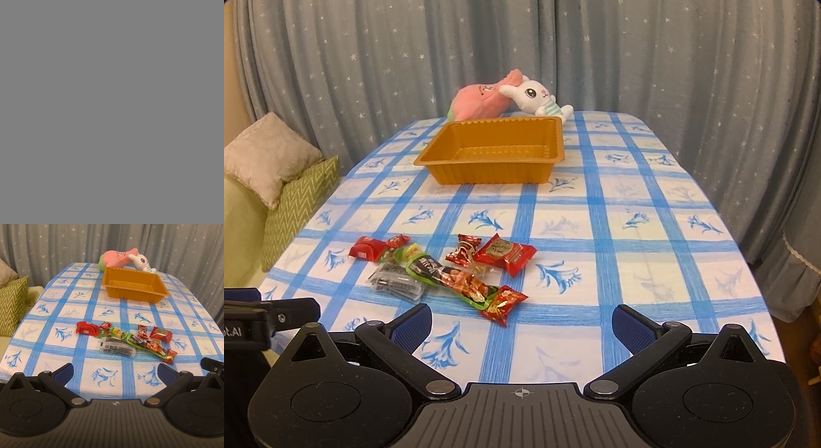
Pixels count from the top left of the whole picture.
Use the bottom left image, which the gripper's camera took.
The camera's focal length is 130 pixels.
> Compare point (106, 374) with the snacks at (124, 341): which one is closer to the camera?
point (106, 374)
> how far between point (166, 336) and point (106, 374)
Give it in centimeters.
19.6 centimeters
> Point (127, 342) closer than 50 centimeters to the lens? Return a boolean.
true
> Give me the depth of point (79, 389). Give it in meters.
0.243 meters
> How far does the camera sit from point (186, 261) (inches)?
31.1 inches
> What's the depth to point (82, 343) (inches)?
12.8 inches
